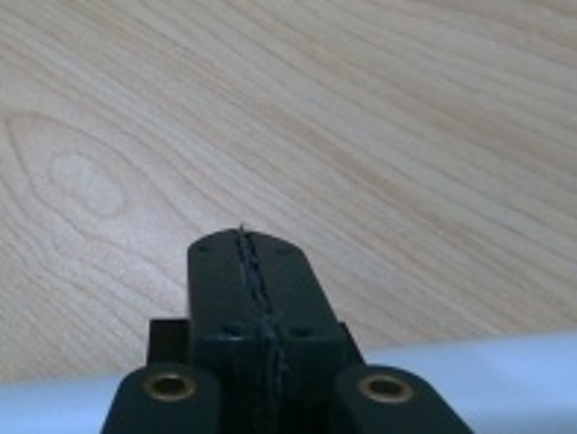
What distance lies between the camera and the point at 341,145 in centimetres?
15.7

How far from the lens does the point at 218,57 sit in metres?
0.17

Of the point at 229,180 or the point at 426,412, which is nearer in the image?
the point at 426,412

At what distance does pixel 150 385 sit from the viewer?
70 mm

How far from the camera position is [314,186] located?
0.15 metres

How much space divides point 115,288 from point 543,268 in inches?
3.59

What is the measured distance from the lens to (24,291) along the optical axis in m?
0.14

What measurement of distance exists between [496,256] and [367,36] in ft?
0.22

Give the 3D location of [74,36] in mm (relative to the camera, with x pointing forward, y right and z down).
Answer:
(175, -60, -51)

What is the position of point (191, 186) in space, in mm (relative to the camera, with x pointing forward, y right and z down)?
(151, -23, -7)

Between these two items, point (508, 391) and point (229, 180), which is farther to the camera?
point (229, 180)

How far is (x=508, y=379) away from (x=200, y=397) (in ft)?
0.17

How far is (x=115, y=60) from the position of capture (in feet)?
0.56

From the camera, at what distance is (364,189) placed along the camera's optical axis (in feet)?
0.50

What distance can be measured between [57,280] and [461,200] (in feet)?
0.30

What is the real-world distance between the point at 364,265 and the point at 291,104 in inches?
1.85

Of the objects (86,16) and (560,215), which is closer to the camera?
(560,215)

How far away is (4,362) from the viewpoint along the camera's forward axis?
0.420 feet

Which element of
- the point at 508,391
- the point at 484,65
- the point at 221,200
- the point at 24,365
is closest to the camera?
the point at 508,391

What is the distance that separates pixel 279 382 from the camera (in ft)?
0.26

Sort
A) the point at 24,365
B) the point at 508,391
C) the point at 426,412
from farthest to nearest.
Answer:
the point at 24,365 > the point at 508,391 > the point at 426,412

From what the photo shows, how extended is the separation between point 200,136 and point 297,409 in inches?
3.69

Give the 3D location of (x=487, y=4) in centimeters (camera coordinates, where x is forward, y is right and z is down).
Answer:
(18.0, 5.1, -5.6)
